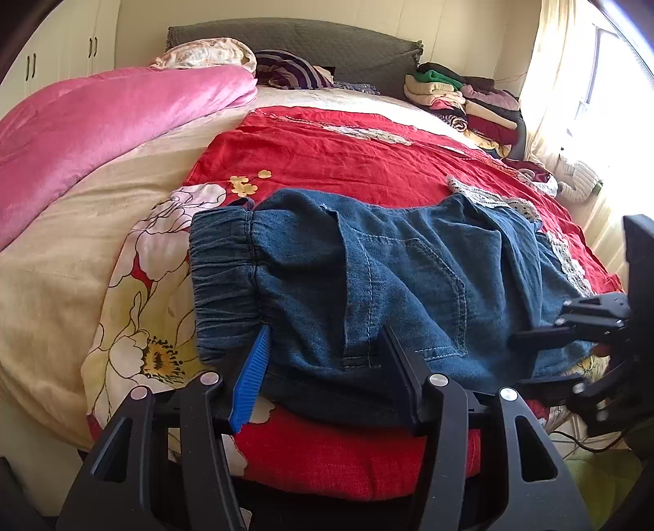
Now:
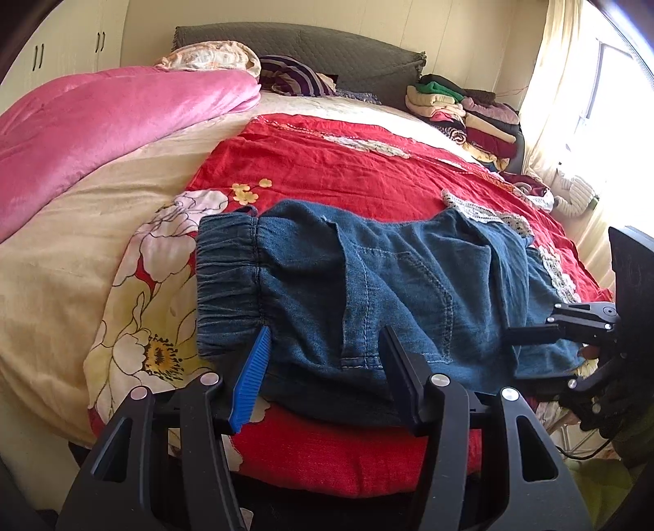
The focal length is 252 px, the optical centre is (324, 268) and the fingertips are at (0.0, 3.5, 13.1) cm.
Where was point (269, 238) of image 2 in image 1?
[265, 234]
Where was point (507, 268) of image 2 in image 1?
[519, 253]
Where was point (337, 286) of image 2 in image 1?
[339, 282]
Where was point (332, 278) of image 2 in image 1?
[334, 273]
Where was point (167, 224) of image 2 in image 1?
[163, 220]
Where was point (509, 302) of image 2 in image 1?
[524, 287]
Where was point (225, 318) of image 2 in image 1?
[224, 322]
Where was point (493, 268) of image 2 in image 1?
[505, 252]
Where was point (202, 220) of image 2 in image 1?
[194, 217]
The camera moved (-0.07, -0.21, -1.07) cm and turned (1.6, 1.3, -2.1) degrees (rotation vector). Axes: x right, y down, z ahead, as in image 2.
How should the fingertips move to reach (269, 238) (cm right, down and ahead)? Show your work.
Match in image 1: (265, 234)
Lens distortion: small
Without the rotation = (265, 234) rotated by (-1.6, -1.3, 2.1) degrees = (260, 239)
Shift in x = 260 - 269 = -9 px, too small to triangulate
Depth by eye ≈ 13.5 cm
Right of the camera = (x - centre x) * depth / focal length = (269 - 324) * 13.5 / 252 = -2.9 cm
Down from the camera = (y - centre y) * depth / focal length = (238 - 268) * 13.5 / 252 = -1.6 cm
From the fingertips = (right, down, depth) - fingertips = (-2.9, -1.6, 13.5) - (0.0, 3.5, 13.1) = (-2.9, -5.1, 0.4) cm
If I closed now, would that point be between the fingertips? no
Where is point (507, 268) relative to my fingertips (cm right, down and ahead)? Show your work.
Match in image 1: (519, 253)
Lens distortion: too large to triangulate
Depth by eye ≈ 22.6 cm
Right of the camera ≈ 20.4 cm
Down from the camera ≈ 0.0 cm
From the fingertips = (right, down, depth) - fingertips = (20.4, 0.0, 22.6) - (0.0, 3.5, 13.1) = (20.4, -3.5, 9.5) cm
If I closed now, would that point be between the fingertips? no
